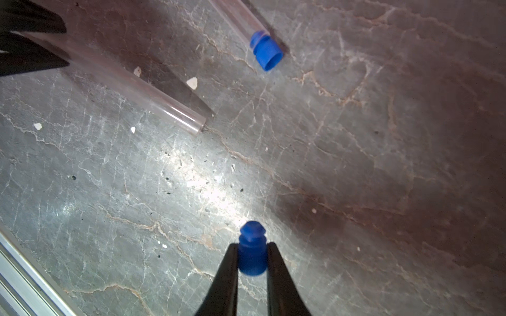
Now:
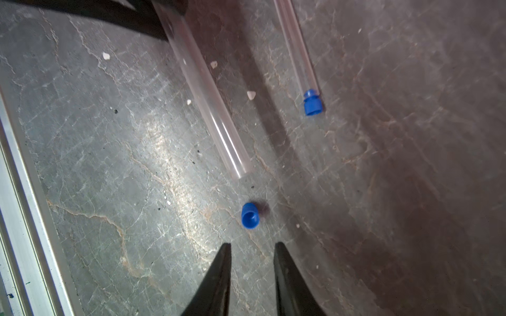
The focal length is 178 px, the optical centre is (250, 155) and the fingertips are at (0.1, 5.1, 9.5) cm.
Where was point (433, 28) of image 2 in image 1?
out of view
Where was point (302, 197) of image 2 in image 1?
[306, 174]
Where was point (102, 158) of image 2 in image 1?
[86, 230]
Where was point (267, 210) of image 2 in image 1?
[270, 208]
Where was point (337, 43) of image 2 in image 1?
out of view
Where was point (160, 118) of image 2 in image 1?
[115, 163]
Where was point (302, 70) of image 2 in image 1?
[236, 15]
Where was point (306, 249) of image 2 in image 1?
[336, 233]
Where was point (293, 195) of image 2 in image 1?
[292, 177]
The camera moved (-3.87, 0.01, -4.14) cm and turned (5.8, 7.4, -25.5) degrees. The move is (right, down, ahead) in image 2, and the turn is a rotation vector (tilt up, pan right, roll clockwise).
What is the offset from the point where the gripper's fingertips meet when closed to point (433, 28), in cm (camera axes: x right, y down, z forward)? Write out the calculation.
Same point in image 1: out of view, so can't triangulate
Estimated depth ~ 17.1 cm
Right of the camera ~ 17.7 cm
Down from the camera ~ -11.4 cm
Offset = (right, down, depth) - fingertips = (17.7, -11.4, 17.1) - (0.1, 5.1, 9.5) = (17.6, -16.5, 7.6) cm
Between the fingers? no
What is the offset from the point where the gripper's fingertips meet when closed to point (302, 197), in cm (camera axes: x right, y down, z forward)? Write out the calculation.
Same point in image 1: (306, 174)
Lens distortion: small
With the camera's turn undone = (306, 174) rotated by (-5.8, -7.4, 25.5) degrees = (266, 208)
Disparity in x = 266 - 302 = -36 px
Pixels from centre = 266 - 250 = 16 px
Depth = (focal length * move right - pixels from centre * move ahead) / disparity = (178 * (-3.87) - 16 * (-4.14)) / (-36) = (-688.86 - (-66.24)) / (-36) = -622.62 / (-36) = 17.3 cm
Right of the camera ~ 5.1 cm
Down from the camera ~ 3.8 cm
Offset = (right, down, depth) - fingertips = (5.1, 3.8, 17.3) - (0.1, 5.1, 9.5) = (5.0, -1.3, 7.8) cm
Between the fingers? no
